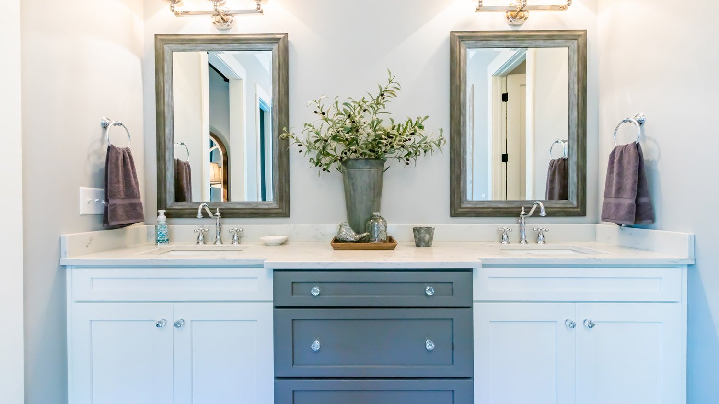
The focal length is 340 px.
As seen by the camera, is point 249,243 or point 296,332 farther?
point 249,243

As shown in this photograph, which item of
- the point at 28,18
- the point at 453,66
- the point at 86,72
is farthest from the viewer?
the point at 453,66

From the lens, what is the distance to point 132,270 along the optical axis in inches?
51.8

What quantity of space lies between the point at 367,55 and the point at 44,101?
54.6 inches

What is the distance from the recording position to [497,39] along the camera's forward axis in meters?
1.78

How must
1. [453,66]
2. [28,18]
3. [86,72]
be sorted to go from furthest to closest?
[453,66], [86,72], [28,18]

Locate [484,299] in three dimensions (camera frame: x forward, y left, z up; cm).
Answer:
(130, -48, -38)

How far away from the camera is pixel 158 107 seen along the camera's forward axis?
180cm

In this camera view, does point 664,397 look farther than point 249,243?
No

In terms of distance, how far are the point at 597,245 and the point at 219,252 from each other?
1854mm

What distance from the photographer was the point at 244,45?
70.7 inches

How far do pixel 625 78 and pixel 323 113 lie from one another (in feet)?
4.77

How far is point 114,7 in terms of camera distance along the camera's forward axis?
161cm

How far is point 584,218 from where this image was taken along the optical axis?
5.89 ft

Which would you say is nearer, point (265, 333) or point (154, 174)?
point (265, 333)

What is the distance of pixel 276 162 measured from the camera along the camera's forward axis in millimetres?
1787

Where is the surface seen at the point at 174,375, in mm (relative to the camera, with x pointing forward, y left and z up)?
(1304, 715, -672)

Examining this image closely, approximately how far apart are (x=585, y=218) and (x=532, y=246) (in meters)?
0.39

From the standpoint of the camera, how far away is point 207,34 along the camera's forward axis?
1.80 m

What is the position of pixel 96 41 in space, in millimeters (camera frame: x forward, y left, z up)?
(1501, 1173, 716)

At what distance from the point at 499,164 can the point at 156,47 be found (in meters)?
1.93

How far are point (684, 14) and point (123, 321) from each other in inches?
96.9

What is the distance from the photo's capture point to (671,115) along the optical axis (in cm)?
134
